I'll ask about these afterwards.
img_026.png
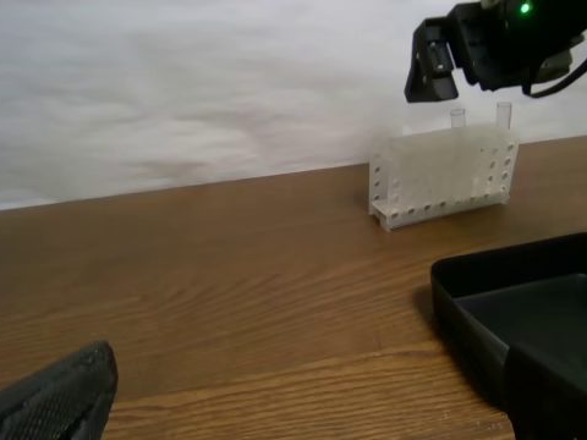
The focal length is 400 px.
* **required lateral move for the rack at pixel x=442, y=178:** right
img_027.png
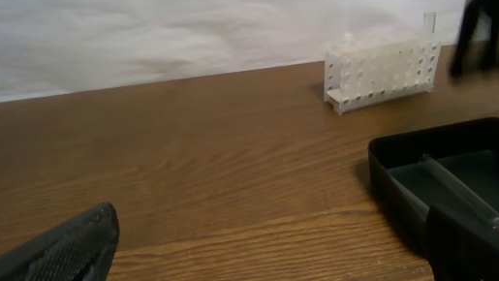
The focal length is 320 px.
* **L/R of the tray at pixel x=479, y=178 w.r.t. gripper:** right
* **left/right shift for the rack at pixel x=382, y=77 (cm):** right: 15.0
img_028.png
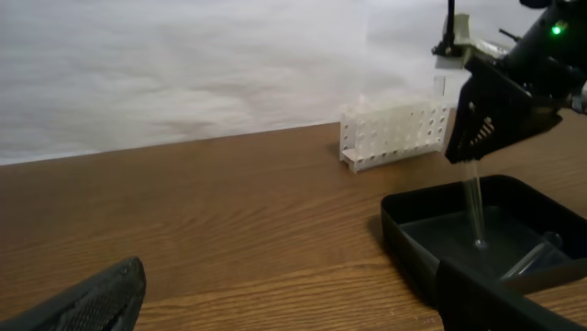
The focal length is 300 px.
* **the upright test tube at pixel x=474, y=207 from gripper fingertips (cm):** 34.8
